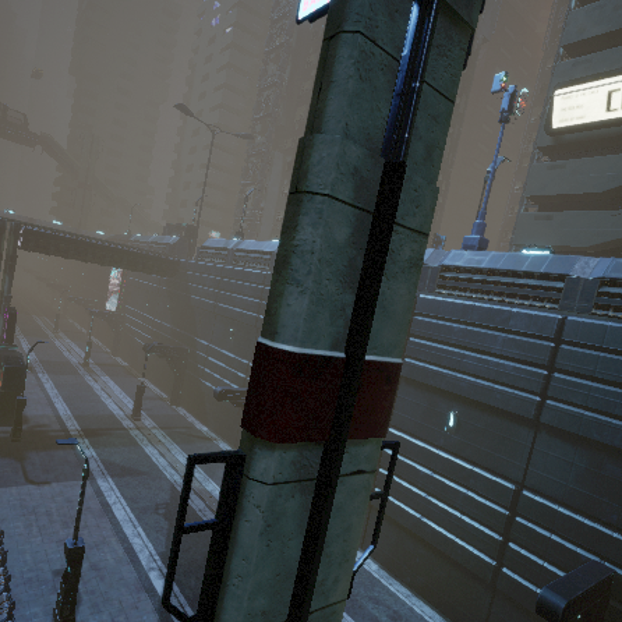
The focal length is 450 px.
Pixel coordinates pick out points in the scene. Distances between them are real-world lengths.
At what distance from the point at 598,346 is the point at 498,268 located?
4.68 meters

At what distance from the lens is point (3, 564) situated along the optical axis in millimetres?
13087

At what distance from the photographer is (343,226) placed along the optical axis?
5.28 meters

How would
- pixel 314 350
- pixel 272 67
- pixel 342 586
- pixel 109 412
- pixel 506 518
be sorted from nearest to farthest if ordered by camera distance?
pixel 314 350, pixel 342 586, pixel 506 518, pixel 109 412, pixel 272 67

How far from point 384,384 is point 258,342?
74.8 inches

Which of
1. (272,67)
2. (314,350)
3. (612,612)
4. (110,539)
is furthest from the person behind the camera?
(272,67)

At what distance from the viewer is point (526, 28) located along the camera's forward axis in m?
80.0

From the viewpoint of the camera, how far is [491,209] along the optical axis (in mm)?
80669

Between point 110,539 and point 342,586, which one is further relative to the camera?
point 110,539

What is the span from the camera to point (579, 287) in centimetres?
1516

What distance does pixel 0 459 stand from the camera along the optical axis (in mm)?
21141

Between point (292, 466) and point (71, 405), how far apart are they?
3112 cm

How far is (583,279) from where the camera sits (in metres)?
15.1

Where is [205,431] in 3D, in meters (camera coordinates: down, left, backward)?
(8.75, 7.63, -31.34)

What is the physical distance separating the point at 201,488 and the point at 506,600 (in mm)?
14583

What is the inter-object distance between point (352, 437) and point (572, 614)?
9912mm

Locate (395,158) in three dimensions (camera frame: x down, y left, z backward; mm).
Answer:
(-1960, -1081, -5985)

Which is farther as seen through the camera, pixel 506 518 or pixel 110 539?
pixel 110 539

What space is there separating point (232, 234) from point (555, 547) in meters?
49.6

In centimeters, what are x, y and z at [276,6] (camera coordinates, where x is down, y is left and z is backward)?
(-3678, 430, -5662)

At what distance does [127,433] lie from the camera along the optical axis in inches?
1102

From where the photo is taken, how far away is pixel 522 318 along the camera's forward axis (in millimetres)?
15964

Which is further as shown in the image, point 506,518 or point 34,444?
point 34,444
